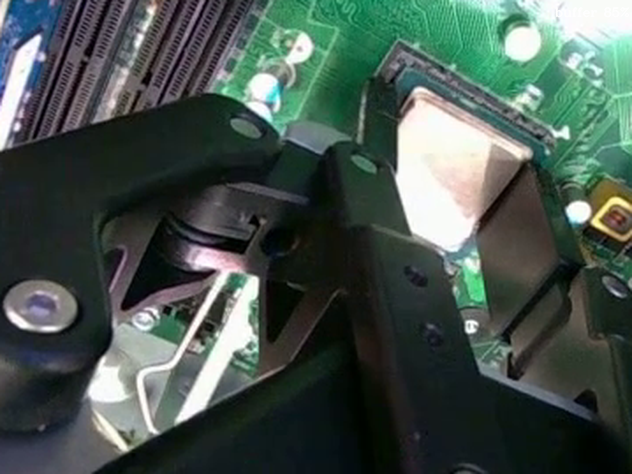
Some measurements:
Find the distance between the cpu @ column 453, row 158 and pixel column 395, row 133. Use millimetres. 26 mm
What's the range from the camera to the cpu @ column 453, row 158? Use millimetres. 150 mm
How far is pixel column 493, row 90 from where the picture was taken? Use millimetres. 147 mm
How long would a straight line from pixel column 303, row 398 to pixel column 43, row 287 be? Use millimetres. 28 mm
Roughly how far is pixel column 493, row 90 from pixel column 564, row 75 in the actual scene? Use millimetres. 15 mm
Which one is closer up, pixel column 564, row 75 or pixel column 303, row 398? pixel column 303, row 398
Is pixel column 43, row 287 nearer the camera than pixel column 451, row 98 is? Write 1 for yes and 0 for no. 1
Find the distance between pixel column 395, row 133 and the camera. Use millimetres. 130 mm
